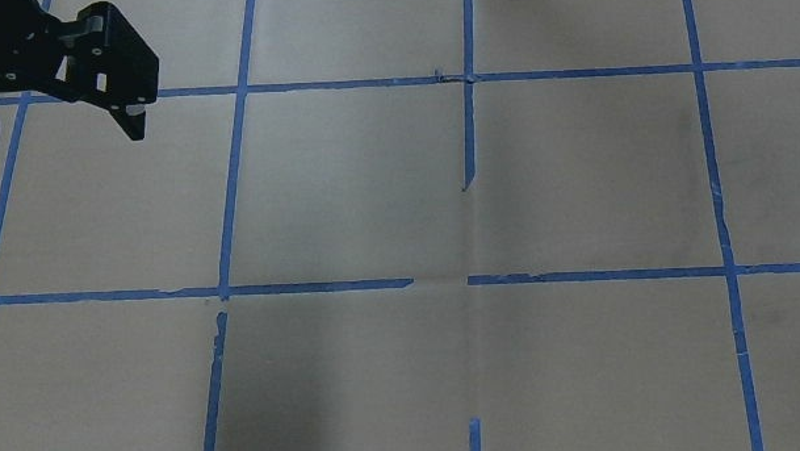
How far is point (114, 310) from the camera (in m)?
0.898
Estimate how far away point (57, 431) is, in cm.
84.0
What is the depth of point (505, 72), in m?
0.985
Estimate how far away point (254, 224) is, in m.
0.924
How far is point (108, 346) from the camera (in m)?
0.875
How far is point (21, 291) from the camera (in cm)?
90.5
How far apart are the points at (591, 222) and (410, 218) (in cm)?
17.9
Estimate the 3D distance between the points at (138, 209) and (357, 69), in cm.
27.5
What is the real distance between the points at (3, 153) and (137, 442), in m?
0.373
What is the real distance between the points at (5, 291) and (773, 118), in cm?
79.2
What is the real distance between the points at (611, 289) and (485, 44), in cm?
31.7
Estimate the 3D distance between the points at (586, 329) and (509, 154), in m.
0.205
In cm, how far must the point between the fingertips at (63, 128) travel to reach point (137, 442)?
36.3
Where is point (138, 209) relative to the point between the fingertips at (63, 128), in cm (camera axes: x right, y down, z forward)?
-8.3, 1.5, 37.7
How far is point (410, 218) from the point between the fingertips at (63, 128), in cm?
40.5
